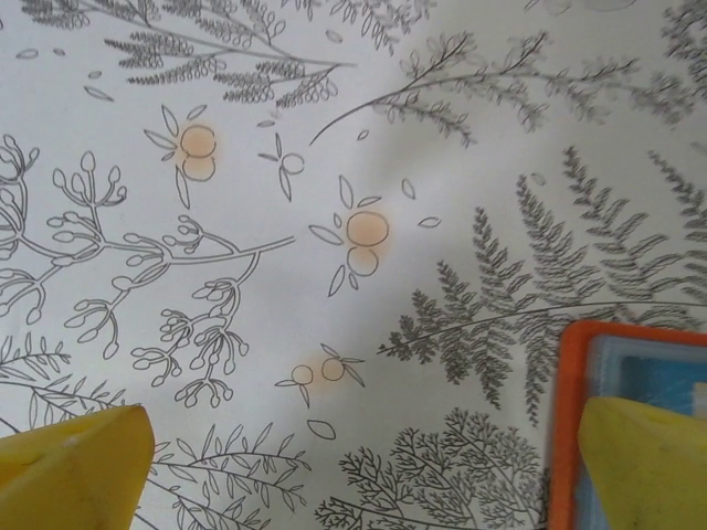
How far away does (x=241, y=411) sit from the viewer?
0.12 m

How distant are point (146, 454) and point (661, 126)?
180mm

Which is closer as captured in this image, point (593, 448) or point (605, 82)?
point (593, 448)

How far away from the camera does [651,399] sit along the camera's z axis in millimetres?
125

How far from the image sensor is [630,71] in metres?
0.14

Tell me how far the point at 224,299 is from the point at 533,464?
4.16 inches

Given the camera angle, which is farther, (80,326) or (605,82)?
(605,82)

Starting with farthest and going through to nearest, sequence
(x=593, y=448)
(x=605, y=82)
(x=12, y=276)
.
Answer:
(x=605, y=82)
(x=12, y=276)
(x=593, y=448)

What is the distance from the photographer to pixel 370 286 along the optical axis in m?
0.13

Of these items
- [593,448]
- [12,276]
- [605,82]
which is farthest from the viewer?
[605,82]

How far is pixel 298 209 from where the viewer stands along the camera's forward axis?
0.431 feet

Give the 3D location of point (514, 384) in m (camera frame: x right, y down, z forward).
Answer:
(0.048, 0.037, 0.132)

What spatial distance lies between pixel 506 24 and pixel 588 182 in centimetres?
5.9

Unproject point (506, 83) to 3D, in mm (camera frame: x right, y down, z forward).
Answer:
(49, -60, 141)

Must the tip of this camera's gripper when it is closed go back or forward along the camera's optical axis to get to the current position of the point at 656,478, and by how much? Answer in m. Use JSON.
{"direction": "back", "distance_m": 0.022}

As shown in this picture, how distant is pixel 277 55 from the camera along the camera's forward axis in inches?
5.33

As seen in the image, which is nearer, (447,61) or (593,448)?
(593,448)

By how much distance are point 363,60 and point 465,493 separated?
138 millimetres

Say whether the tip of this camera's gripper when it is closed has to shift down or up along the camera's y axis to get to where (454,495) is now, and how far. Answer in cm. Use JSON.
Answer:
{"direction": "down", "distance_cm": 3.4}

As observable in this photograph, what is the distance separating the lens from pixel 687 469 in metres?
0.07

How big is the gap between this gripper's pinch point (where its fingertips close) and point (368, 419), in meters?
0.04

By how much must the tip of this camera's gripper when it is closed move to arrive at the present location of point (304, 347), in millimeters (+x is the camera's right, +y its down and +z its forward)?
(-18, -10, 34)

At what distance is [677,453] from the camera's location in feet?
0.22

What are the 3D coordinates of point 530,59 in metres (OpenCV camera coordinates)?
(0.058, -0.069, 0.142)

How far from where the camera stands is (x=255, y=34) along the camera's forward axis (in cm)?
13.5

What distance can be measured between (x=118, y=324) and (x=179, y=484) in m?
0.05

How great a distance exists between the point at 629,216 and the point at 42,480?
0.537 ft
